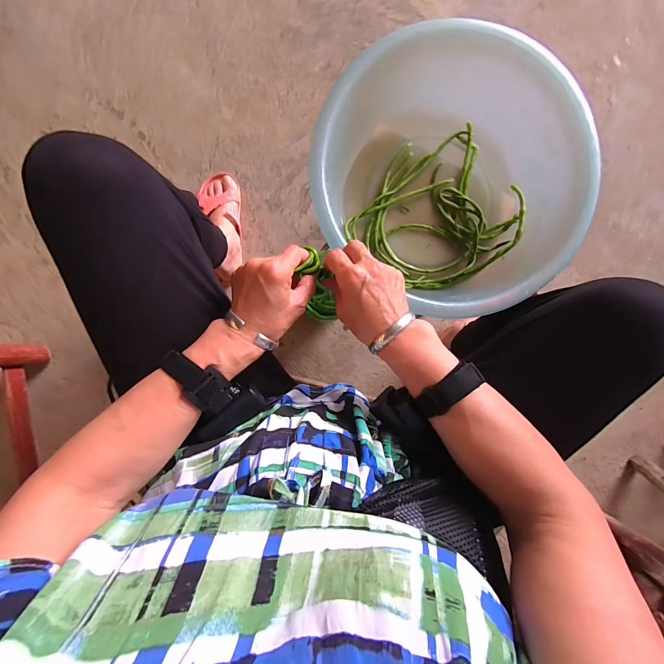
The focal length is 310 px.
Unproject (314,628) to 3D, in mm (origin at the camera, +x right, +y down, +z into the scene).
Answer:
(-9, 162, 172)

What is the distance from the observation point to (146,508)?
231mm

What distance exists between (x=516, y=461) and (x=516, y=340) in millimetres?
173

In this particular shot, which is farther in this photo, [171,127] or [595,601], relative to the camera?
[171,127]

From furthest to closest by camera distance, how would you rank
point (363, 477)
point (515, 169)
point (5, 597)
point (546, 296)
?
point (515, 169) > point (546, 296) > point (363, 477) > point (5, 597)

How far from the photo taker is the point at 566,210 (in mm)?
406

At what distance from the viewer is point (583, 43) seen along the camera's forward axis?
739mm

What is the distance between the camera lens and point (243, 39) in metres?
0.703

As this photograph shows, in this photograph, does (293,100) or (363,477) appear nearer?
(363,477)

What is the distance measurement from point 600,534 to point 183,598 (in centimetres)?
29.4

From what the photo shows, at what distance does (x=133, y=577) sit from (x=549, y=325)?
43.4 cm

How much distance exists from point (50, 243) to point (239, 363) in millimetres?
195

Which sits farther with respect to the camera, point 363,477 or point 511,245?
point 511,245

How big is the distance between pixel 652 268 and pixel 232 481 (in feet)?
3.349

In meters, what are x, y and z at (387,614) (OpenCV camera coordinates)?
(0.031, 0.157, 0.174)

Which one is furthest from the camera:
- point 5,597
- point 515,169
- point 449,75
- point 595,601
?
point 515,169

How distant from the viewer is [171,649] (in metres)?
0.159

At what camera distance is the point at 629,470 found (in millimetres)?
742

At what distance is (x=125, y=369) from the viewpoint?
1.016ft

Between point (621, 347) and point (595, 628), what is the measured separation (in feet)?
0.810

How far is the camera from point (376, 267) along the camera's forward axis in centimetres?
30.9

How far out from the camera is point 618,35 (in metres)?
0.739

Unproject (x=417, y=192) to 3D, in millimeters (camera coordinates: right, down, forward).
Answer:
(130, -210, 473)
